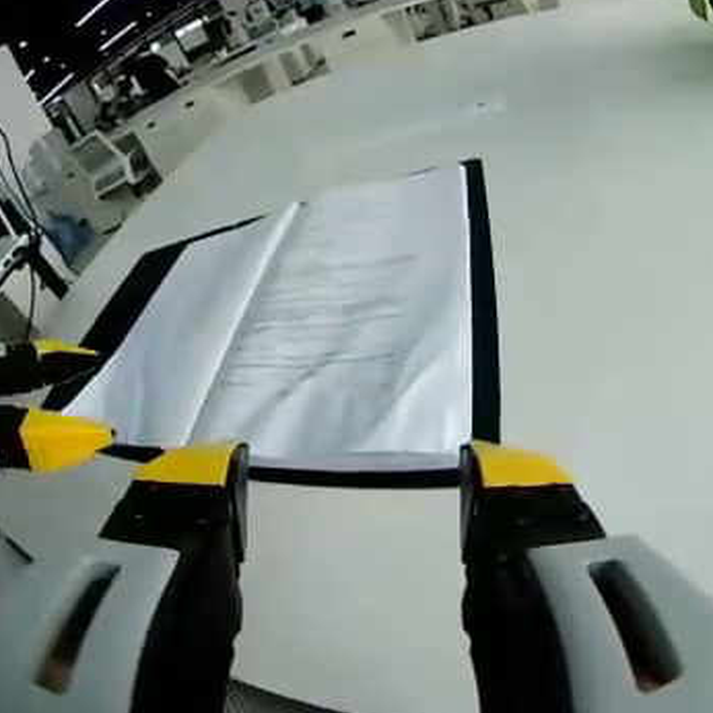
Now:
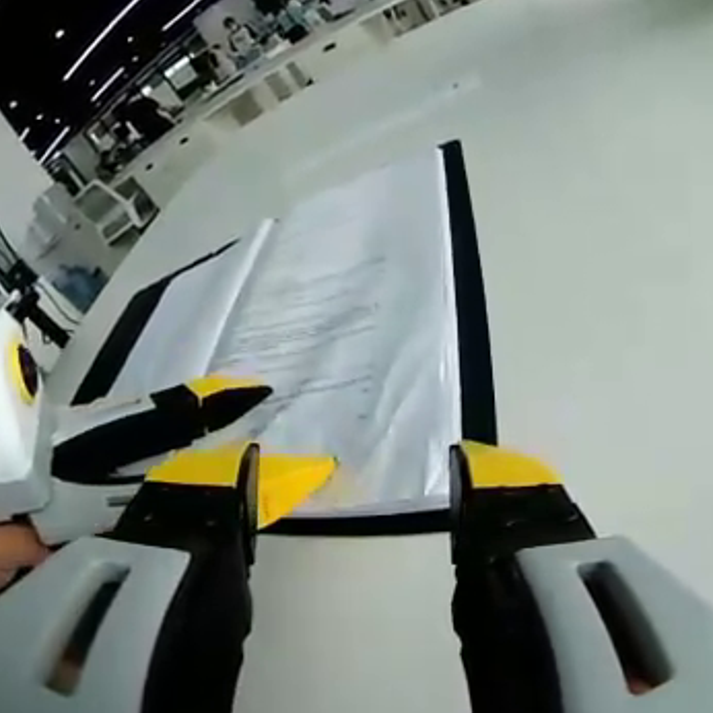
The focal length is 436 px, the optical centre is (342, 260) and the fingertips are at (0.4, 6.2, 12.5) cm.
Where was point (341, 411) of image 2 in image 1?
[364, 379]
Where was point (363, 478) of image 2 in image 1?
[385, 435]
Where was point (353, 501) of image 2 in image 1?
[375, 455]
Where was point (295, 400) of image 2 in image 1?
[321, 368]
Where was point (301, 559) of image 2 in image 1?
[316, 505]
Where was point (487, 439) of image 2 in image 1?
[492, 436]
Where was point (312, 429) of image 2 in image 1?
[336, 393]
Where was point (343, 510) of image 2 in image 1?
[360, 460]
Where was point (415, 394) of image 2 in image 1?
[433, 371]
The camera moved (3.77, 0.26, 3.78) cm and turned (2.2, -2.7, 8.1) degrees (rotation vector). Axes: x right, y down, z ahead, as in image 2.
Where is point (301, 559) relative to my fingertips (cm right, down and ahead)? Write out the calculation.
In image 1: (316, 505)
Lens distortion: too large to triangulate
Depth: about 16.0 cm
Right of the camera: about -1.8 cm
Down from the camera: about 13.3 cm
From the fingertips = (right, down, depth) - fingertips = (-1.8, 13.3, 16.0) - (0.4, 6.2, 12.5) = (-2.2, 7.1, 3.5) cm
Between the fingers? no
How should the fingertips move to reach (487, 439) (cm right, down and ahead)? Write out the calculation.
In image 1: (492, 436)
Lens distortion: too large to triangulate
Depth: about 15.9 cm
Right of the camera: about 5.9 cm
Down from the camera: about 7.3 cm
From the fingertips = (right, down, depth) - fingertips = (5.9, 7.3, 15.9) - (0.4, 6.2, 12.5) = (5.5, 1.1, 3.4) cm
Between the fingers? no
